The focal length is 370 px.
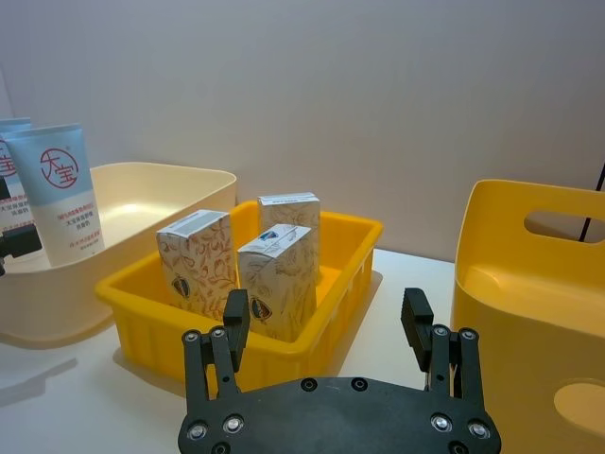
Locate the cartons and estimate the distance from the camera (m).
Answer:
(280,274), 0.274 m

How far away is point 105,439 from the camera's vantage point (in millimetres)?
248

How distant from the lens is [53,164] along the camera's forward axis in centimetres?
34.9

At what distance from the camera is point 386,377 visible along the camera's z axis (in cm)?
30.8

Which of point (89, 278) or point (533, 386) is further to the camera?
point (89, 278)

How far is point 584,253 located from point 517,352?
29.7 cm

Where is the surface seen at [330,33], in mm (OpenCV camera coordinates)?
(32, -236, 450)

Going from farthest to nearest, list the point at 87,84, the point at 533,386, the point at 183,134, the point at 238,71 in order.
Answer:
the point at 87,84, the point at 183,134, the point at 238,71, the point at 533,386

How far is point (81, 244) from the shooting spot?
38.6 centimetres

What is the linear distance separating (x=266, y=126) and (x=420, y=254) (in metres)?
0.281

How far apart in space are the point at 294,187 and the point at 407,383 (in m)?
0.323

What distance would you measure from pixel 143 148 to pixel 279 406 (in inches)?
24.44

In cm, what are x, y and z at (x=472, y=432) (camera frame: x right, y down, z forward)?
(4.9, 6.0, 10.7)

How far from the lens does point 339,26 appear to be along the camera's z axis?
1.457 feet

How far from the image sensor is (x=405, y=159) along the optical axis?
1.542 ft

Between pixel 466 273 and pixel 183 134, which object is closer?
pixel 466 273

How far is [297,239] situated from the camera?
292 millimetres

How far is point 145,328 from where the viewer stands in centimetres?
27.6
